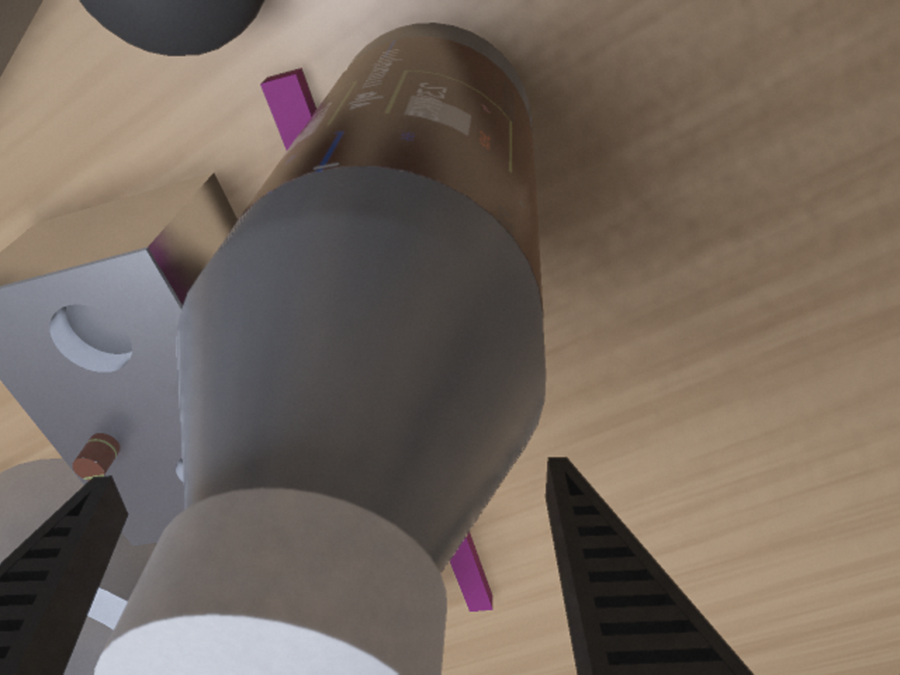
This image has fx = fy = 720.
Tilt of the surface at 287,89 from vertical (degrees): 90 degrees
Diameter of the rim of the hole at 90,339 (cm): 2.1 cm
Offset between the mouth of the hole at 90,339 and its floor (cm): 0.8 cm
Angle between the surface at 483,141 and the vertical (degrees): 0 degrees
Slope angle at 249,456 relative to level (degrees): 67 degrees
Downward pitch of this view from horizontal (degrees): 55 degrees
